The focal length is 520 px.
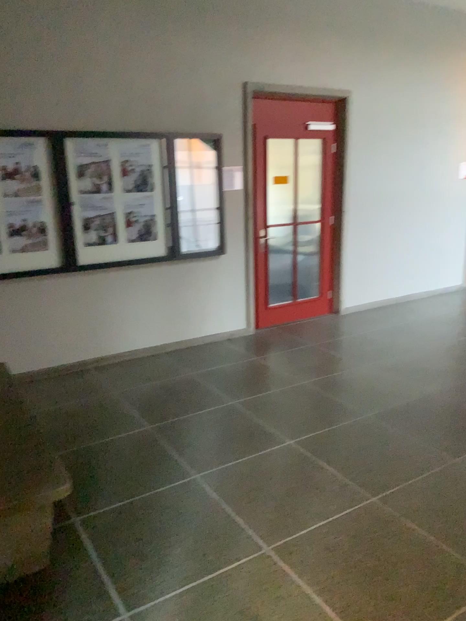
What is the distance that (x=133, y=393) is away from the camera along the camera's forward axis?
13.2 ft

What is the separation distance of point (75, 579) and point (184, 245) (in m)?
3.25

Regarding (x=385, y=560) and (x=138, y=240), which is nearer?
(x=385, y=560)

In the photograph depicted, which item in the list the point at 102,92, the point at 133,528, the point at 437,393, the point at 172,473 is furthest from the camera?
the point at 102,92

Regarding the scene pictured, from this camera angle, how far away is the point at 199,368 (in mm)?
4516

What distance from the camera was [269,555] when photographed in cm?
228

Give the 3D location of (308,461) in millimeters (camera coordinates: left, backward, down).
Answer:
(-446, -3025, 921)

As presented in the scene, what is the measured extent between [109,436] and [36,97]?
263cm

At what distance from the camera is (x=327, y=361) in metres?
4.61

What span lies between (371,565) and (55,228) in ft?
11.0

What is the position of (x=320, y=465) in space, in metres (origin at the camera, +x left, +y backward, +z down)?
(-0.51, -2.97, 0.93)

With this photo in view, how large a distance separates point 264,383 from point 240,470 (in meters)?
1.29

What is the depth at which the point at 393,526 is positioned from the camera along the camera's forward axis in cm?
245

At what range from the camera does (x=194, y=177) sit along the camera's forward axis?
4816 mm

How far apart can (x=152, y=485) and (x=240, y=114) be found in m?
3.52

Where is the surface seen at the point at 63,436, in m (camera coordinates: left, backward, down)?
(1.08, -3.30, 0.85)

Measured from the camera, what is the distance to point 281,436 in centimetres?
332

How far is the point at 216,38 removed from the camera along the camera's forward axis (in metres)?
4.65

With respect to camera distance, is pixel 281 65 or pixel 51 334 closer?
pixel 51 334

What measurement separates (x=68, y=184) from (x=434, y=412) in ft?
10.8

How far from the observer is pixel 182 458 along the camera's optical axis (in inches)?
121

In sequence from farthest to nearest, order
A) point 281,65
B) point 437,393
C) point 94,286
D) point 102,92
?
point 281,65 > point 94,286 > point 102,92 > point 437,393

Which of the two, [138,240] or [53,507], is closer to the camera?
[53,507]
